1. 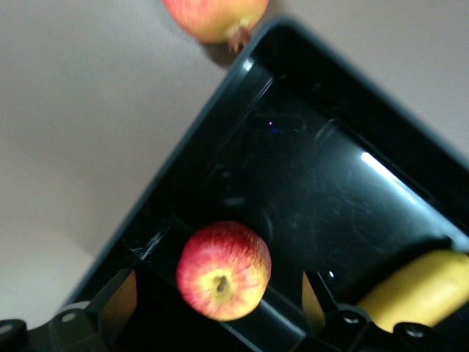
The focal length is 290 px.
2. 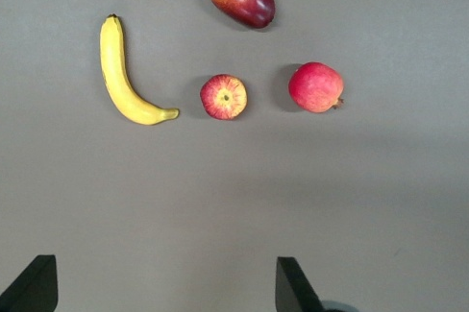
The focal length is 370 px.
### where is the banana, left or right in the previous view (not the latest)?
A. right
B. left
A

